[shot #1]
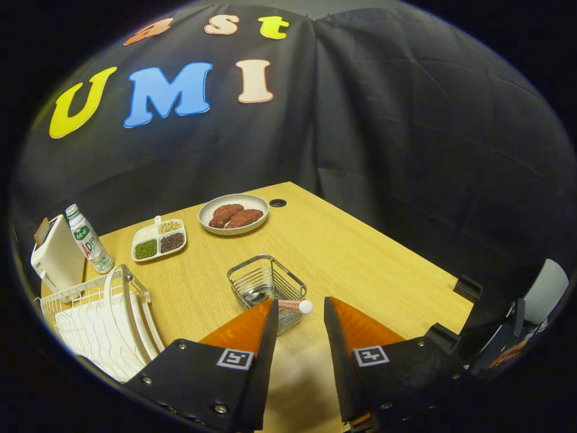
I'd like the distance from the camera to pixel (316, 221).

0.497 m

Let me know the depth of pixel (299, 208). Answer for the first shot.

0.567 m

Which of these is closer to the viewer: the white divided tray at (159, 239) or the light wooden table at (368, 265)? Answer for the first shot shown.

The light wooden table

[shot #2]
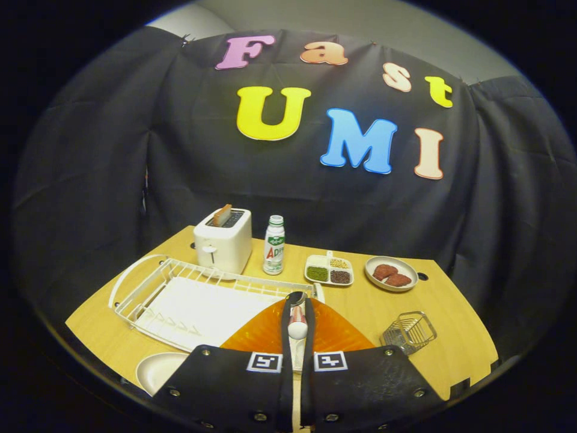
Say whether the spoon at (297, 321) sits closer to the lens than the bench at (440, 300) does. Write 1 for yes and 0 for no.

1

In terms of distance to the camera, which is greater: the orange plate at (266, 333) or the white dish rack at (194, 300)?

The white dish rack

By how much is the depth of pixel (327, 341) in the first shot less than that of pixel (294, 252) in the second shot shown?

0.518 m

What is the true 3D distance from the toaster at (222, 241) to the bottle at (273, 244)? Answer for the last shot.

0.138 m

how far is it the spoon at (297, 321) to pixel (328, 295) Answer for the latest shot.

0.445 m

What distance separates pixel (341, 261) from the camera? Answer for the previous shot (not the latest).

0.359 m

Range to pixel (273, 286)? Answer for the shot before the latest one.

0.290 m

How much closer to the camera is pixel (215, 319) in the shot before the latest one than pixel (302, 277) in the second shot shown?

0.323 m

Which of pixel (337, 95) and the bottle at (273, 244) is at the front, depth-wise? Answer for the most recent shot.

The bottle at (273, 244)

